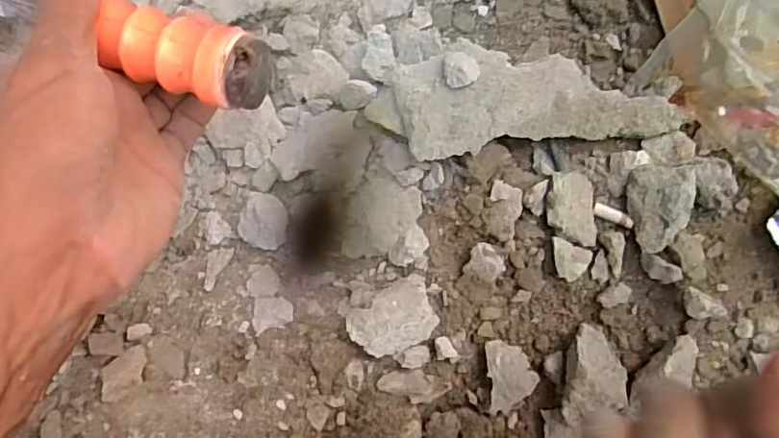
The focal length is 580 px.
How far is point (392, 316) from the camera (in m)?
0.343
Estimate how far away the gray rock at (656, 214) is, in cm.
35.6
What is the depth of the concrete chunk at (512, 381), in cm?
34.5
